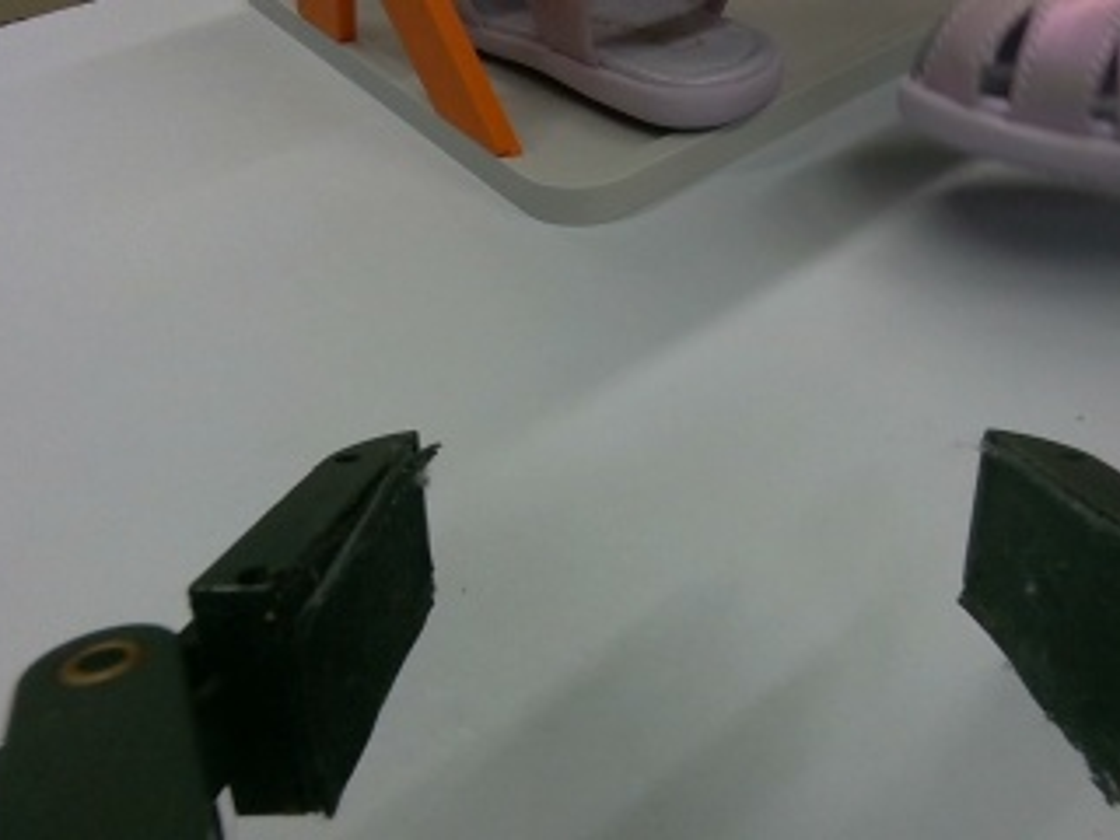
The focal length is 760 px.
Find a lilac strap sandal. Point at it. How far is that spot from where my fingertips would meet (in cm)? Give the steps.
Where the fingertips would meet: pixel (705, 470), depth ≈ 11.4 cm
Lilac strap sandal: pixel (670, 61), depth ≈ 21.6 cm
Forward = object depth - fingertip depth = 21.6 - 11.4 = 10.2 cm
Right of the fingertips ≈ -0.1 cm
Down from the fingertips ≈ -11.0 cm
Total distance = √(forward² + right² + down²) = √(10.2² + (-0.1)² + (-11.0)²) = 15.0 cm
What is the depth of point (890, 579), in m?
0.139
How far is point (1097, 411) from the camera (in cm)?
16.3
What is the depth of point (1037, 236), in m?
0.203
